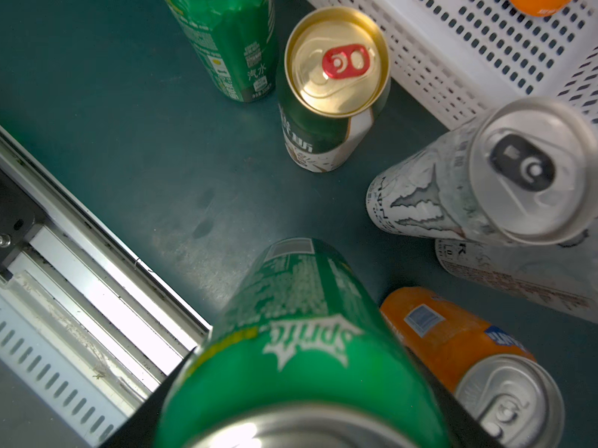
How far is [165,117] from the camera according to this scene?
24.4cm

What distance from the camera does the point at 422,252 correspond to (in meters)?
0.25

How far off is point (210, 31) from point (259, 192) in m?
0.13

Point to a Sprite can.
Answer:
(301, 341)

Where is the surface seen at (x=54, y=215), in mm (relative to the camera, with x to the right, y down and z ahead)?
(-231, -8, 231)

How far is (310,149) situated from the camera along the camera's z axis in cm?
17.0

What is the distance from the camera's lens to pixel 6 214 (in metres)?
0.22

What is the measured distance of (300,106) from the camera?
0.13 meters

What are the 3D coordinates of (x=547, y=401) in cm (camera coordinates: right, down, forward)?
(12.3, 8.2, 12.9)

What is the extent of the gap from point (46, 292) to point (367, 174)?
324 millimetres

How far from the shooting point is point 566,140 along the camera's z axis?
0.337ft

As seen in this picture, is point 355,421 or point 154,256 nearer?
point 355,421

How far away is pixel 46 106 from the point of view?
0.24 metres

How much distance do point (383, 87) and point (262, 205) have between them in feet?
0.48

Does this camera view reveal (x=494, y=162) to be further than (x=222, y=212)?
No

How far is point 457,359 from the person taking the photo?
136mm

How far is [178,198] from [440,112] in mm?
255
